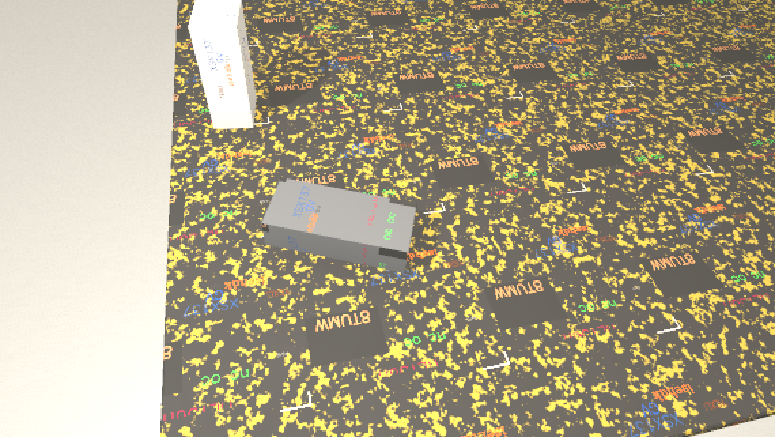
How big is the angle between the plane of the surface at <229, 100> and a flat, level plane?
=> around 90 degrees
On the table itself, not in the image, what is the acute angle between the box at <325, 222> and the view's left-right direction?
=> around 10 degrees
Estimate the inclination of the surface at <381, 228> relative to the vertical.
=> around 90 degrees
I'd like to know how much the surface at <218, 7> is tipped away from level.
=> around 0 degrees
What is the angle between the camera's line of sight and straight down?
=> around 38 degrees
